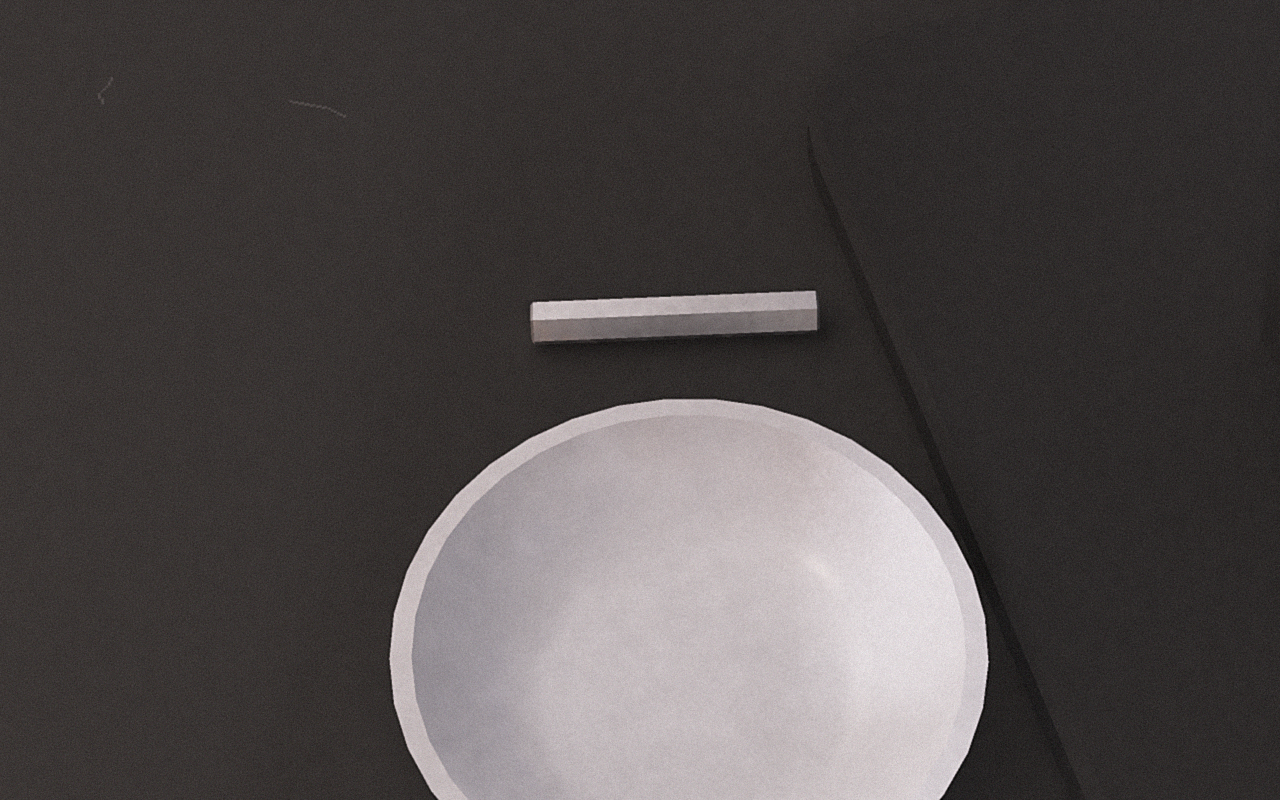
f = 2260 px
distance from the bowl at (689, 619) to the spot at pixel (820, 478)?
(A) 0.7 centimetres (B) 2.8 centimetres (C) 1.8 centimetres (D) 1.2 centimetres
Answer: B
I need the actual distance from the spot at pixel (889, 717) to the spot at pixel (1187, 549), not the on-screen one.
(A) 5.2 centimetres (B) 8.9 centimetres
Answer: A
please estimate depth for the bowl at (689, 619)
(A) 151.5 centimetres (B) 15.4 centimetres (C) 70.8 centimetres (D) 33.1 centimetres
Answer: D
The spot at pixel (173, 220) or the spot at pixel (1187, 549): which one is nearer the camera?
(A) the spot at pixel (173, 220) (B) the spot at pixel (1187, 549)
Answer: B
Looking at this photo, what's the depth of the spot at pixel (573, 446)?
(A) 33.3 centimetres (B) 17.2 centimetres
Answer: A
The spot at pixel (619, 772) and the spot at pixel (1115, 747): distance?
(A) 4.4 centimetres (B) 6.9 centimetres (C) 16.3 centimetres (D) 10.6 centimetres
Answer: B
